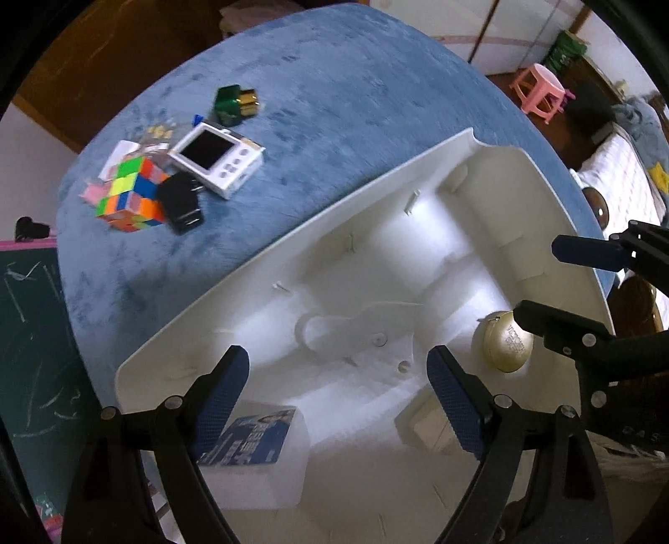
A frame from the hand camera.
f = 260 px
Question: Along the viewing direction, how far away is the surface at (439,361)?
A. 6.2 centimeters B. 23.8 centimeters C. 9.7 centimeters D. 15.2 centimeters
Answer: C

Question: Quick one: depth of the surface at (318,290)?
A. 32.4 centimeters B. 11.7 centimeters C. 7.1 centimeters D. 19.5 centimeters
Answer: D

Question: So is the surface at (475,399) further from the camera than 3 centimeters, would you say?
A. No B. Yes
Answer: B

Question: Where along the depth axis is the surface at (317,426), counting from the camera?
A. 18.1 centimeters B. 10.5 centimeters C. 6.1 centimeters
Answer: A

